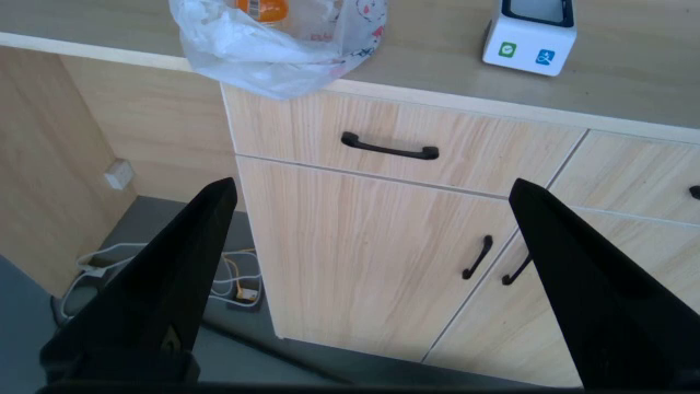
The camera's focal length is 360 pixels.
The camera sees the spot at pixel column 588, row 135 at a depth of 0.42 meters.
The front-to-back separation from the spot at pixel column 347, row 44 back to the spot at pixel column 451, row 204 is 0.12 meters.
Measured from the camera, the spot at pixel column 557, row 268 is 0.10 meters away.
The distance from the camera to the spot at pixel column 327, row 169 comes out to 0.52 meters.
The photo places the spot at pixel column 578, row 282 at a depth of 0.10 meters.
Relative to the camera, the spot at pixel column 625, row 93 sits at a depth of 0.43 meters.
